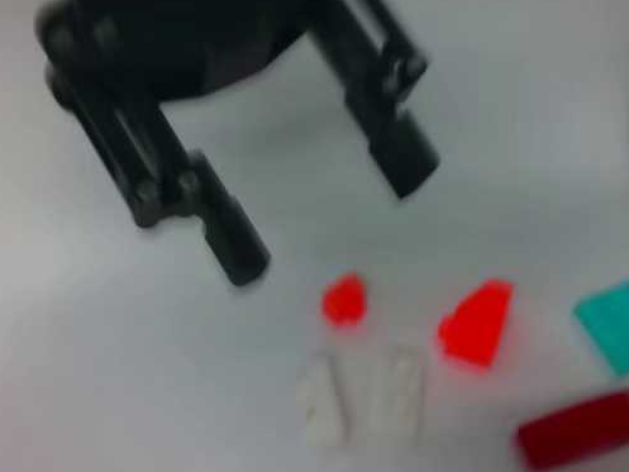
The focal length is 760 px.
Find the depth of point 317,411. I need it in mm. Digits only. 284
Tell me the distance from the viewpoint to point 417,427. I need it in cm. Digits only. 28.1
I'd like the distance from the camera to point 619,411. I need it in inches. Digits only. 10.7
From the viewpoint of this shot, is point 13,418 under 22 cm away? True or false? False.
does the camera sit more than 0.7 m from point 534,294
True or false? False.
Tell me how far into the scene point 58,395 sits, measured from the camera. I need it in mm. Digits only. 291
